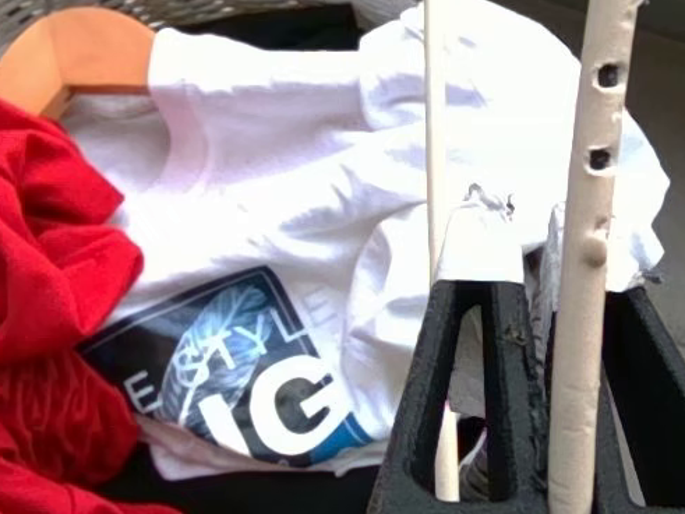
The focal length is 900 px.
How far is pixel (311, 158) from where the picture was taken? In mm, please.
Around 410mm.

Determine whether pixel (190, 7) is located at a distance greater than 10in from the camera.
Yes.

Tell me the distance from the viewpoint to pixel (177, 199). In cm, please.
Around 45.4cm.

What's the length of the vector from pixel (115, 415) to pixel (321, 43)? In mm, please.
Around 209mm.

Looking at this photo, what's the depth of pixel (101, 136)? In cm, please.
Around 46.5cm.

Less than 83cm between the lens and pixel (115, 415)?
Yes.

